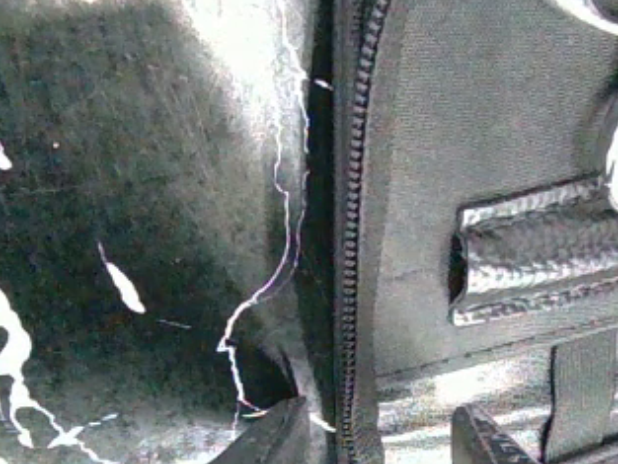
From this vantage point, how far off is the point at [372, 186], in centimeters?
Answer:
12.5 cm or so.
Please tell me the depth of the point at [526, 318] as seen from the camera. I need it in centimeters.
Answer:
Roughly 15.5 cm.
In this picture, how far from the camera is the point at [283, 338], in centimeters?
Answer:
Looks like 14.2 cm.
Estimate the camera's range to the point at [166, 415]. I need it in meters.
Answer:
The depth is 0.139 m.
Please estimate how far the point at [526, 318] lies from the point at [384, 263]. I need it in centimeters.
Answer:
Roughly 3.8 cm in a straight line.
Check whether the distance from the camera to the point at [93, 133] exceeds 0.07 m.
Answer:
Yes
